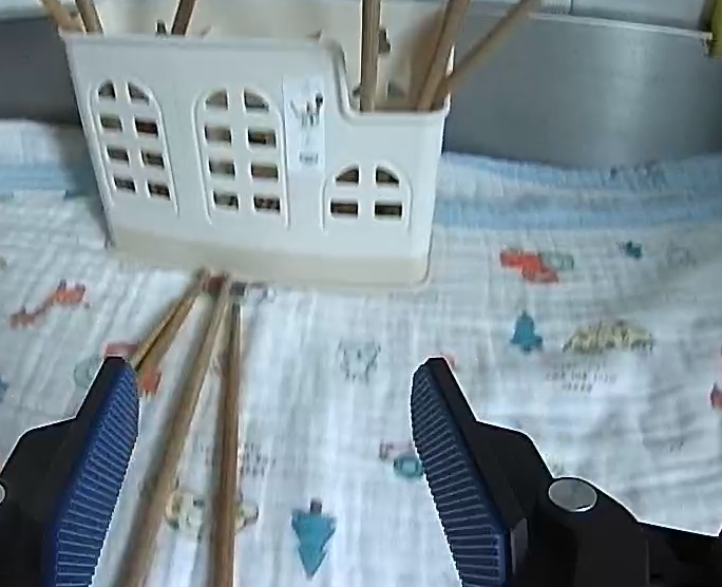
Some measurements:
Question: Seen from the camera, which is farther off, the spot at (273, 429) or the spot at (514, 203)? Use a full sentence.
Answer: For the spot at (273, 429) versus the spot at (514, 203), the deeper object is the spot at (514, 203).

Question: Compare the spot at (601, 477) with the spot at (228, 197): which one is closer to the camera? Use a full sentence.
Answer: Looking at the spot at (601, 477) and the spot at (228, 197), the camera sits closer to the spot at (601, 477).

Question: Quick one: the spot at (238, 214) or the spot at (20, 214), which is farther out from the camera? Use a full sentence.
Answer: Of the two, the spot at (20, 214) and the spot at (238, 214), the farther is the spot at (20, 214).

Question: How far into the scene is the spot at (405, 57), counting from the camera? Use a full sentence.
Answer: Seen from the camera, the spot at (405, 57) lies at a depth of 33 cm.

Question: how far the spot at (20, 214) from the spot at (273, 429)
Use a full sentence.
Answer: distance from the spot at (20, 214) to the spot at (273, 429) is roughly 25 cm

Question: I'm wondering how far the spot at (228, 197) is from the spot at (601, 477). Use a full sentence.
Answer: Measured in 3D, the distance from the spot at (601, 477) to the spot at (228, 197) is 23 cm.

